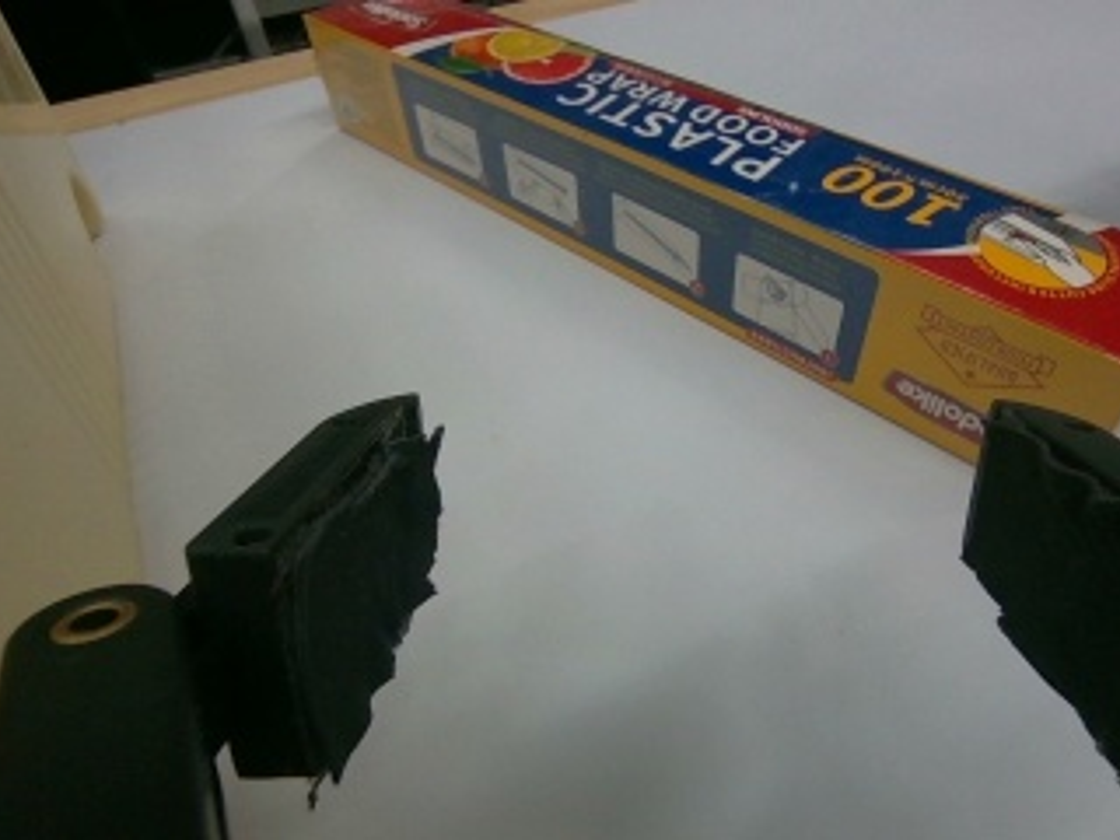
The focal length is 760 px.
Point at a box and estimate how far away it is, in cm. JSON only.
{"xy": [943, 295], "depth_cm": 19.0}
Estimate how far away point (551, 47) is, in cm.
28.2
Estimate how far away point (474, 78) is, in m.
0.27
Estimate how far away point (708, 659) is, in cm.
17.8
